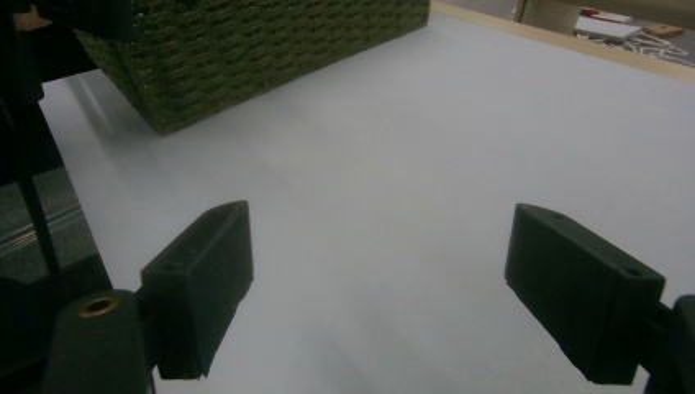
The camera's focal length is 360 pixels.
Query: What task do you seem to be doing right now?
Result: I seem to be holding my open gripper over a table, perhaps getting ready to pick something up or place it, though the exact task isn't clear.
Query: Could you estimate how far the spot at pixel (102, 260) is from the camera (millimeters)? Return JSON.
Result: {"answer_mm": 238}
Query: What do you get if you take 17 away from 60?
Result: 43
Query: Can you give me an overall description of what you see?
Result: My two dark gripper fingers are open above a mostly bare, pale tabletop. A woven container sits toward the upper left, with dark equipment at the left edge. Beyond the table's far edge at the upper right, there are some blurry items in the background.
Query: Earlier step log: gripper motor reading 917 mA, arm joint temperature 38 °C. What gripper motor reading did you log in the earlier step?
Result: 917 mA
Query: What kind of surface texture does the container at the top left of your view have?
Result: It has a woven, wicker-like texture.
Query: Let me know whether the spot at pixel (599, 245) is farther from the camera than 200 mm. Return JSON.
Result: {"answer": false}
Query: What's the z-distance of the spot at pixel (408, 96) from the camera (millimeters)? Return JSON.
Result: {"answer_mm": 354}
Query: which is nearer, the spot at pixel (190, 334) or the basket located at (263, 50)
Return JSON.
Result: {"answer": "spot at pixel (190, 334)"}
